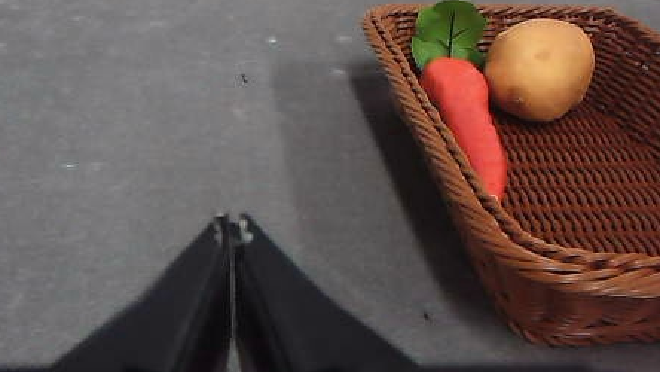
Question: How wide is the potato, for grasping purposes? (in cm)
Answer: 6.6 centimeters.

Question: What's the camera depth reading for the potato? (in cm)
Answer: 41.2 centimeters.

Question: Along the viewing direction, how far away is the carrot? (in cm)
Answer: 38.6 centimeters.

